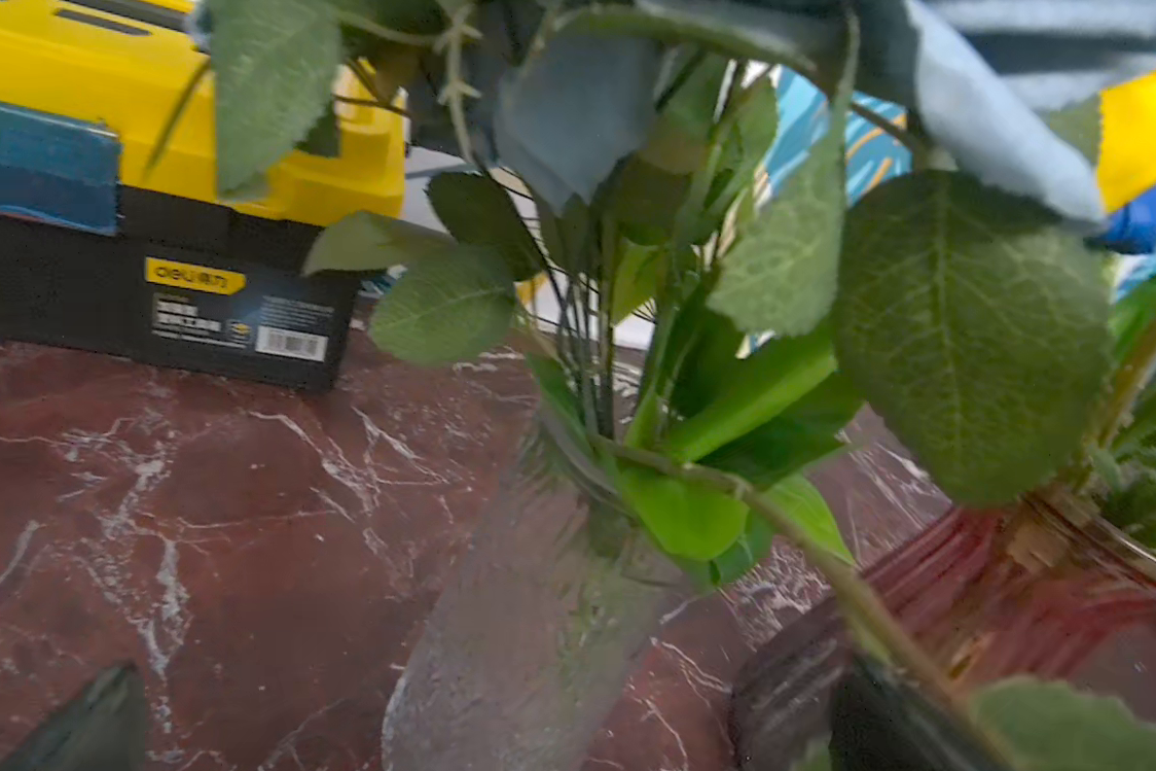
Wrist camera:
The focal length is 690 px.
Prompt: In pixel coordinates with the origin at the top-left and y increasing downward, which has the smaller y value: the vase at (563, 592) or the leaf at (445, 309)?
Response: The leaf.

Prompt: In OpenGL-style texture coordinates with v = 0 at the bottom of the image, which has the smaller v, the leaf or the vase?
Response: The vase.

